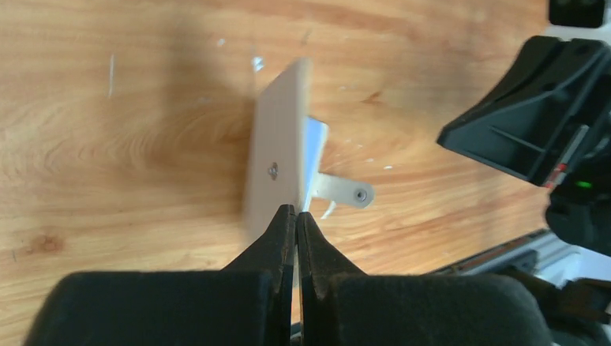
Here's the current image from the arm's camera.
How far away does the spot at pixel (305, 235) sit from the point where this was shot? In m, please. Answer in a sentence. The distance between the lens and the spot at pixel (305, 235) is 0.111 metres.
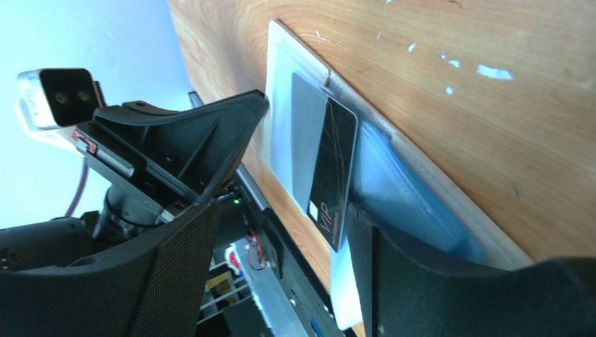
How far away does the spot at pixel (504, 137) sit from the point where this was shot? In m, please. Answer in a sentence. The distance between the lens and the spot at pixel (504, 137) is 0.076 metres.
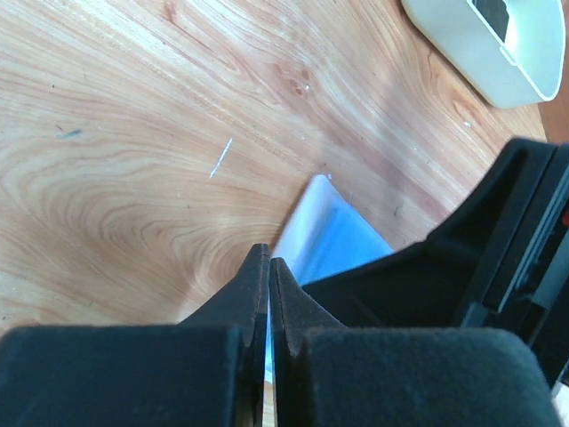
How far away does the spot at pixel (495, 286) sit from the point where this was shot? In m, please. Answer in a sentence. The distance between the lens and the spot at pixel (495, 286) is 0.109 metres.
